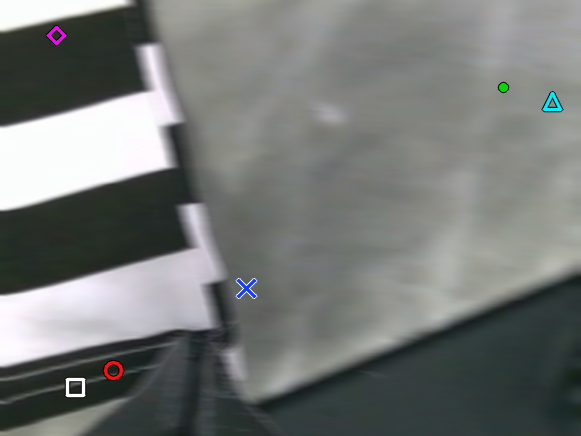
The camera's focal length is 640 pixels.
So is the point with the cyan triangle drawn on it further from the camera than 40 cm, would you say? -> No
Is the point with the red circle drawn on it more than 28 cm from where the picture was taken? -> No
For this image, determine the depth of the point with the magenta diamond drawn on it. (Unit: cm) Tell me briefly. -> Approximately 14.0 cm.
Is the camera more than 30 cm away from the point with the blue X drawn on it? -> No
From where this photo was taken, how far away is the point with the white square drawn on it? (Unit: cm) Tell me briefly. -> Roughly 16.1 cm.
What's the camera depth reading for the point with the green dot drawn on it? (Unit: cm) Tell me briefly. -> 18.5 cm or so.
